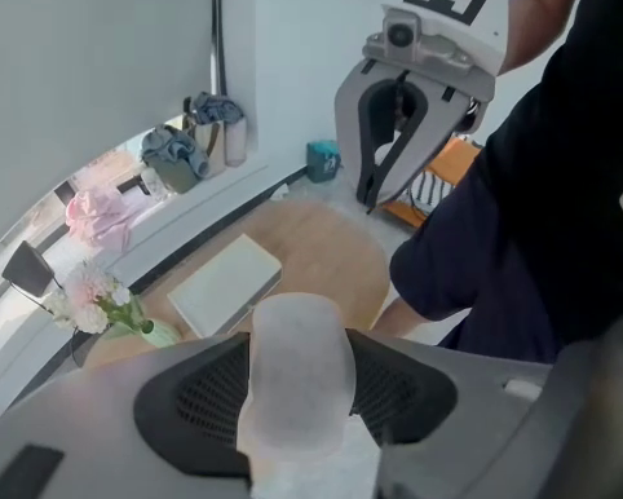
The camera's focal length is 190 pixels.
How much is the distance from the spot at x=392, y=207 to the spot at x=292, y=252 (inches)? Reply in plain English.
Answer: The direct distance between the spot at x=392, y=207 and the spot at x=292, y=252 works out to 34.5 inches.
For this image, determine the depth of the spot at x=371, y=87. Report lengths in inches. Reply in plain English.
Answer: The distance from the camera to the spot at x=371, y=87 is 4.7 inches.
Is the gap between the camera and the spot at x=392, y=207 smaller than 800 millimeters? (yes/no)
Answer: No
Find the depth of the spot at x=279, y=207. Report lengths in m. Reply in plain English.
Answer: In this image, the depth of the spot at x=279, y=207 is roughly 0.689 meters.
